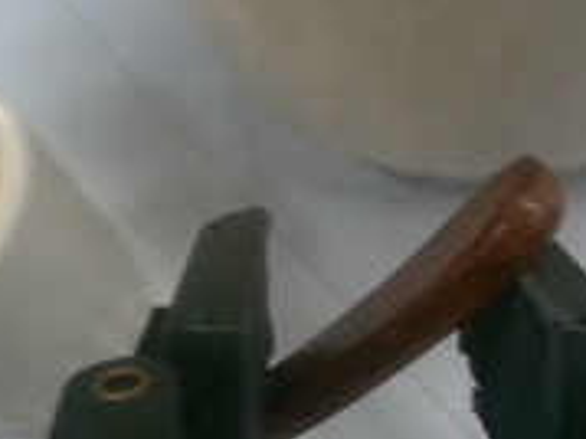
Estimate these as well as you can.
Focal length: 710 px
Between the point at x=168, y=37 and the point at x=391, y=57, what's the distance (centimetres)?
13.1
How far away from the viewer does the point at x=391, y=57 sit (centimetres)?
13.1
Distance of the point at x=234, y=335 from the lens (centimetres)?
7.5
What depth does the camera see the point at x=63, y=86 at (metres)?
0.244
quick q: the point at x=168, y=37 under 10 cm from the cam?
no
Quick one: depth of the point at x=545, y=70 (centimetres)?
12.9
